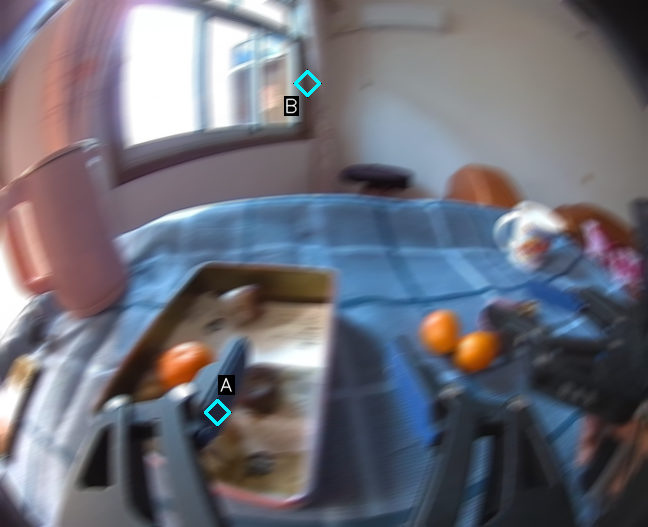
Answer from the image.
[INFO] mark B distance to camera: 1764 millimetres
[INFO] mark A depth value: 70 millimetres
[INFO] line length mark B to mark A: 2489 millimetres
